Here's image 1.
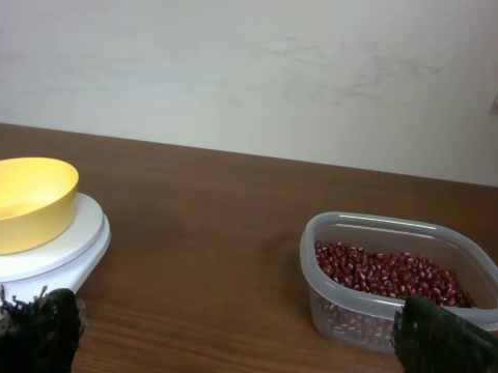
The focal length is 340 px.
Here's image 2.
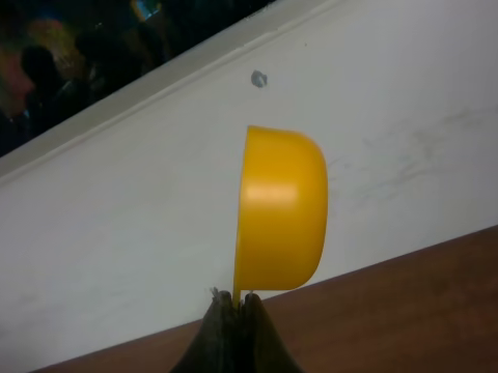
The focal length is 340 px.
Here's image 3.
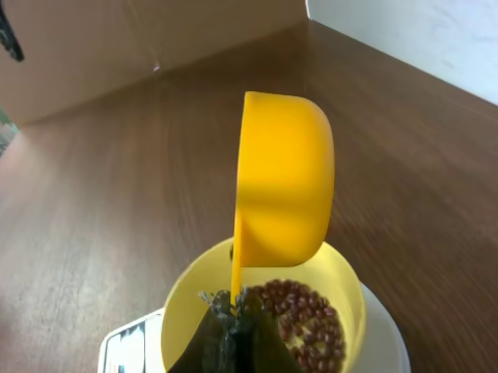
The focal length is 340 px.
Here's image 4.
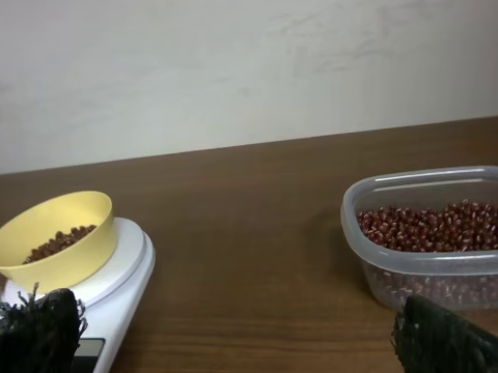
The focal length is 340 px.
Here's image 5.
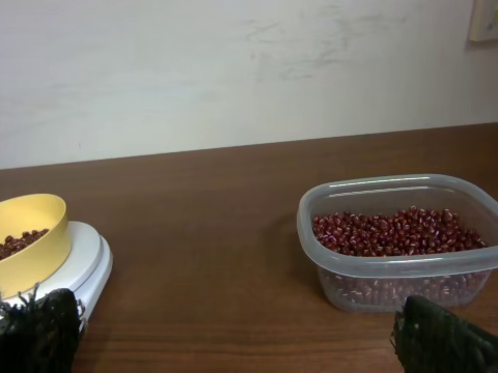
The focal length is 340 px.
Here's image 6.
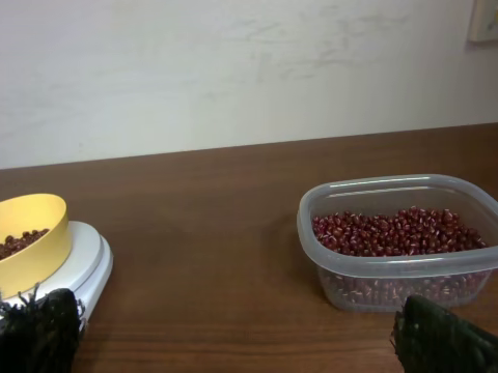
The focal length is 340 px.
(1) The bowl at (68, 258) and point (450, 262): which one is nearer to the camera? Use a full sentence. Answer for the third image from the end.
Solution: Out of the bowl at (68, 258) and point (450, 262), closest to the camera is point (450, 262).
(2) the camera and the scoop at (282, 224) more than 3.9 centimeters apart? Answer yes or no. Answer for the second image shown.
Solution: yes
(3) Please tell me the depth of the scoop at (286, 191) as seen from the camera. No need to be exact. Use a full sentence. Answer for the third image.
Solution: From where the picture was taken, the scoop at (286, 191) is about 10 centimeters away.
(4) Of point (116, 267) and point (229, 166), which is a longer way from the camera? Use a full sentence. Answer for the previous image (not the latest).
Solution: Comparing point (116, 267) with point (229, 166), the object at greater depth is point (229, 166).
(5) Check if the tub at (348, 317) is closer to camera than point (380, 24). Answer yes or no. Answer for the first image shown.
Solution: yes
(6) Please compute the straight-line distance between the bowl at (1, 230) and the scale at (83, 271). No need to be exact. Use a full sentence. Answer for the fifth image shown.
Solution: From the bowl at (1, 230) to the scale at (83, 271) it is 12 centimeters.
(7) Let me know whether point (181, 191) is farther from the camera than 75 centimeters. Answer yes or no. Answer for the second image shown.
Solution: no
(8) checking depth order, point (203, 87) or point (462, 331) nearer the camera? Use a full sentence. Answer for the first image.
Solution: Point (203, 87) and point (462, 331) differ in depth, and the closer of them is point (462, 331).
